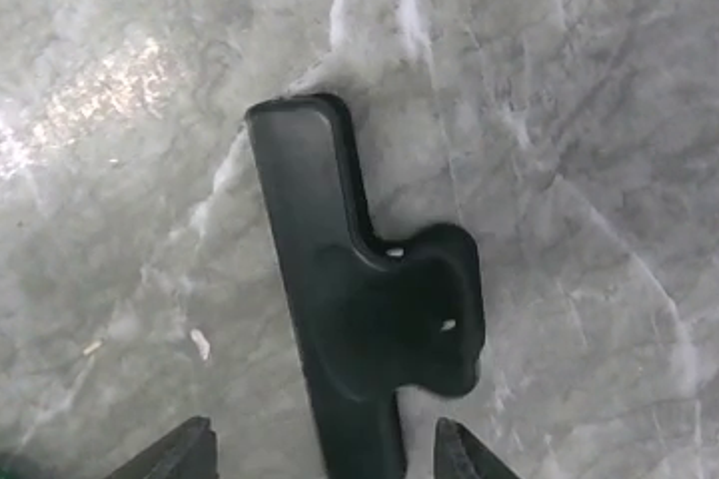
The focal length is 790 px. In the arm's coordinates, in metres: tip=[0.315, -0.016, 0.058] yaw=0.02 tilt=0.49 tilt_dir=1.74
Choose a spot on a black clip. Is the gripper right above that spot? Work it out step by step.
Black clip: at (386, 314)
Where the gripper would land: (342, 355)
Gap right in the image ≈ 0.010 m
Gap up in the image ≈ 0.012 m
Image right, in the arm's axes = (cos(yaw), sin(yaw)) = (cos(0.02), sin(0.02)) = (1.000, 0.020)
Image up, in the arm's axes = (-sin(yaw), cos(yaw)) = (-0.020, 1.000)
Move = gap right * image right + gap up * image up = 0.010 * (1.000, 0.020) + 0.012 * (-0.020, 1.000) = (0.010, 0.012) m
New position = tip + move = (0.315, -0.016) + (0.010, 0.012) = (0.325, -0.004) m
Length of the move = sqrt(0.010^2 + 0.012^2) = 0.016 m
Lined up (within 0.02 m)? 0.016 < 0.02, so yes
